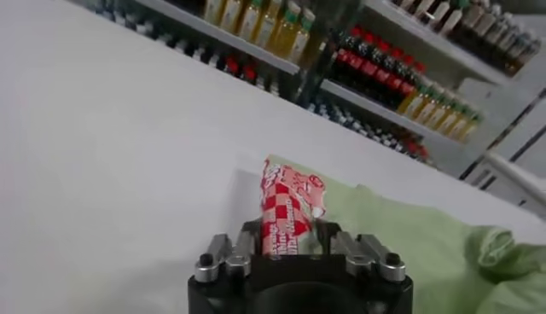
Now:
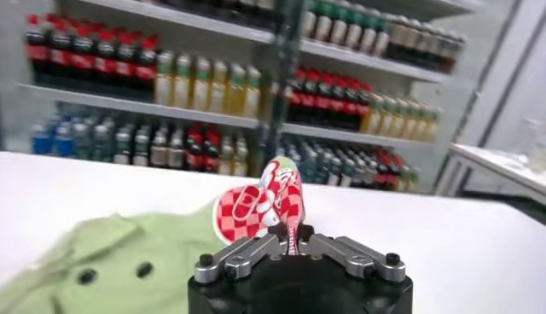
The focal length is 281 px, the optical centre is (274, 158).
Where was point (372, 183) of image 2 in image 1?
hidden
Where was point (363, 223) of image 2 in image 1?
[397, 181]
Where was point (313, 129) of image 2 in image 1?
[352, 94]
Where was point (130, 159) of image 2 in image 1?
hidden
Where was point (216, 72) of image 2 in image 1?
[271, 2]
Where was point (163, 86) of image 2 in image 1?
[214, 1]
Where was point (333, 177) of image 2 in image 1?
hidden
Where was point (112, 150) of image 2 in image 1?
hidden
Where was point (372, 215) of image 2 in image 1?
[406, 177]
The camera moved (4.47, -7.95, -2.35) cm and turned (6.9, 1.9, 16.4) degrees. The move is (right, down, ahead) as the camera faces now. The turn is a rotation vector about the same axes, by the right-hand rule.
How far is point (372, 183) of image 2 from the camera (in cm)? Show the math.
In image 1: hidden, so can't triangulate
Depth by eye: about 149.2 cm
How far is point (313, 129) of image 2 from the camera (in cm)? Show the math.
In image 1: (352, 94)
Lens distortion: small
Without the rotation = (352, 94) rotated by (-6.9, -1.9, -16.4) degrees = (325, 111)
Shift in y = 111 - 129 = -18 px
Pixels from centre = 111 - 158 = -47 px
Depth = (focal length * move down - pixels from centre * move ahead) / shift = (281 * (-7.95) - (-47) * (-2.35)) / (-18) = (-2233.95 - 110.45) / (-18) = -2344.4 / (-18) = 130.2 cm
